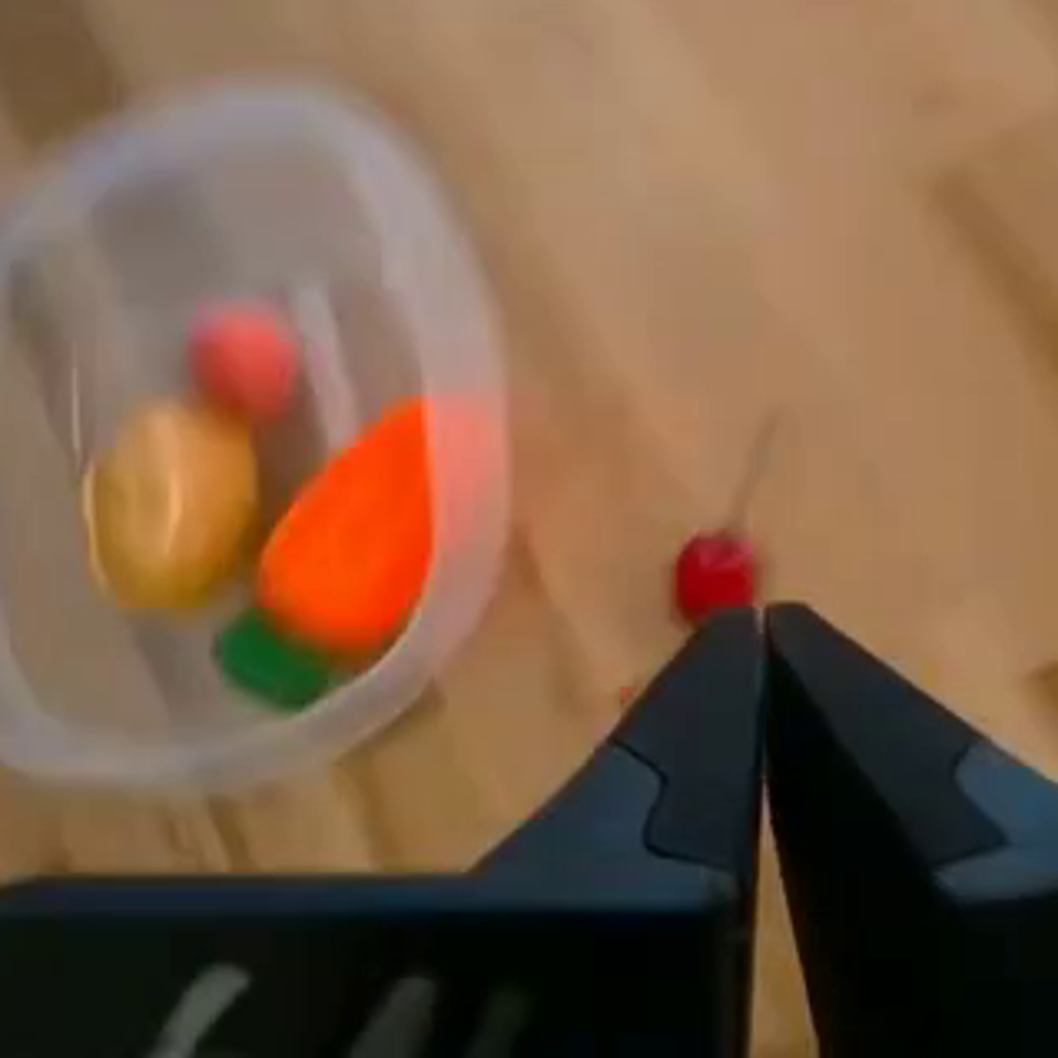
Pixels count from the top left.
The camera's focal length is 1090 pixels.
For a vector drawn from the red cherry near [718, 562] to the orange toy carrot in image coordinates, does its horizontal component point right or left? -> Left.
If you removed whichever of the orange toy carrot or the red cherry near [718, 562] is further right in the image, which would remain? -> The orange toy carrot.
